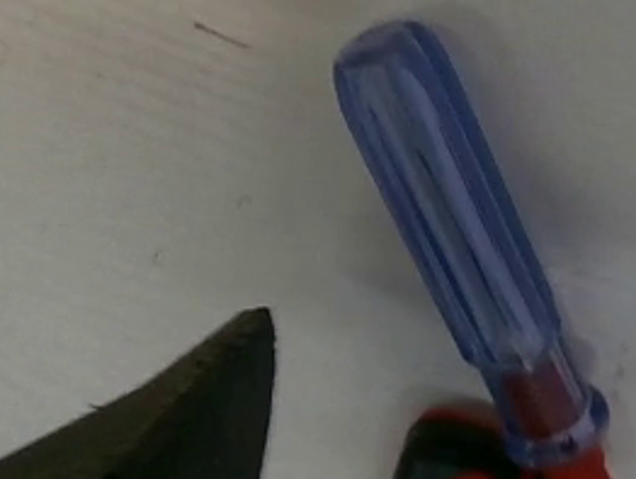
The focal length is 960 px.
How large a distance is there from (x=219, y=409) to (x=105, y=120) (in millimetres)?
70

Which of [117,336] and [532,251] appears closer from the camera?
[532,251]

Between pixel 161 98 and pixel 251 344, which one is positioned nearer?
pixel 251 344

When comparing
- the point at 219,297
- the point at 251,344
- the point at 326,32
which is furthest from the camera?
the point at 219,297

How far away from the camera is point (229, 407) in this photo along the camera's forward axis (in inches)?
4.68

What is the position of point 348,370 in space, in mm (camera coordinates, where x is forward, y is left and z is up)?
(186, -6, -25)

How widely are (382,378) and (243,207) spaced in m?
0.043

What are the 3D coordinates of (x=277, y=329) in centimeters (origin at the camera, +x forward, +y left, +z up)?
(18.3, 0.7, -1.7)

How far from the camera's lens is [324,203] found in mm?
170

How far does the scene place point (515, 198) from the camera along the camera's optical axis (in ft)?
0.542

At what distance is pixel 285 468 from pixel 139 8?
95 millimetres

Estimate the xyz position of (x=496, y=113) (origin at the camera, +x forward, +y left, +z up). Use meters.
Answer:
(0.158, -0.030, 0.021)

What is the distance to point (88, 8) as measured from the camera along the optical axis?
0.521 ft

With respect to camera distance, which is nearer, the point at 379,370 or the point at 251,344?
the point at 251,344

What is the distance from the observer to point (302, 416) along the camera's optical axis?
7.56 inches

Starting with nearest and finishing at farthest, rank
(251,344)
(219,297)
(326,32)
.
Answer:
(251,344) < (326,32) < (219,297)

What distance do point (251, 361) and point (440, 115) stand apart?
0.154 ft

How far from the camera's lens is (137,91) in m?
0.165

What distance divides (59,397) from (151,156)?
2.20 inches

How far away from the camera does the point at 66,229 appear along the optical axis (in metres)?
0.178

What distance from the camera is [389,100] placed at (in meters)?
0.146

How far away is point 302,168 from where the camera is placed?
6.60 inches

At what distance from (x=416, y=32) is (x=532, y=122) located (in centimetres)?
2.7
